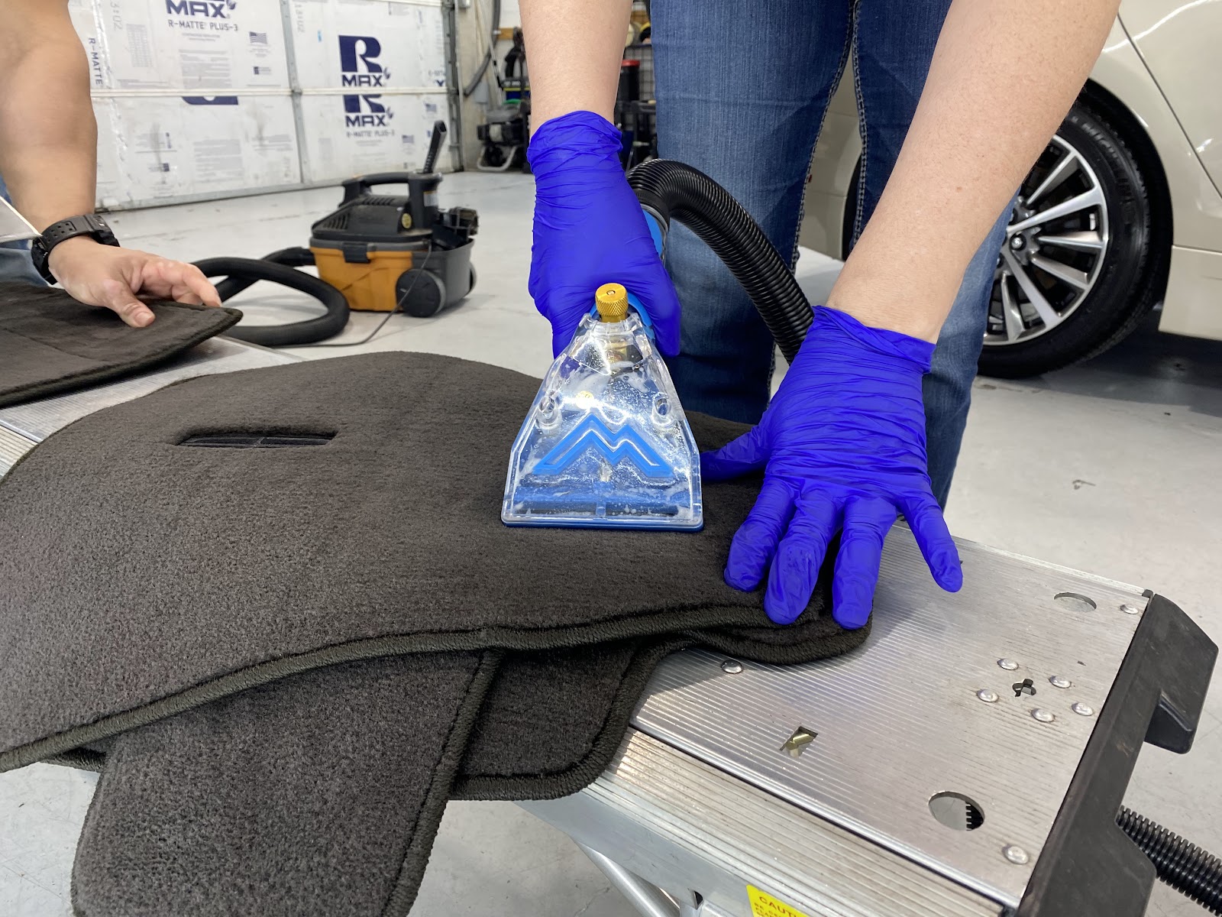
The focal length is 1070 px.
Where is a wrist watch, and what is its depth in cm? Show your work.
Pixel: (65, 234)
Edge pixels: (30, 257), (105, 221)
Size in the image = √((105 - 30)² + (257 - 221)²) = 83 px
True size ≈ 7.2 cm
Depth = focal length · true size / size in the image = 1070 · 7.2 / 83 = 92.8 cm
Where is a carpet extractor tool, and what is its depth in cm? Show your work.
Pixel: (629, 384)
Edge pixels: (564, 523), (732, 201)
Size in the image = √((732 - 564)² + (523 - 201)²) = 363 px
True size ≈ 20.2 cm
Depth = focal length · true size / size in the image = 1070 · 20.2 / 363 = 59.5 cm
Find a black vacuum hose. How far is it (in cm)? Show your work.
Pixel: (728, 242)
Edge pixels: (653, 159), (806, 328)
Size in the image = √((806 - 653)² + (328 - 159)²) = 228 px
True size ≈ 14.9 cm
Depth = focal length · true size / size in the image = 1070 · 14.9 / 228 = 69.9 cm
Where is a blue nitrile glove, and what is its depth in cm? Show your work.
Pixel: (837, 470)
Edge pixels: (793, 619), (869, 328)
Size in the image = √((869 - 793)² + (619 - 328)²) = 301 px
True size ≈ 16.5 cm
Depth = focal length · true size / size in the image = 1070 · 16.5 / 301 = 58.7 cm
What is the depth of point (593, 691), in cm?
48.6
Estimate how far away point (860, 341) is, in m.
0.598
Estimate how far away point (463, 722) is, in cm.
46.5
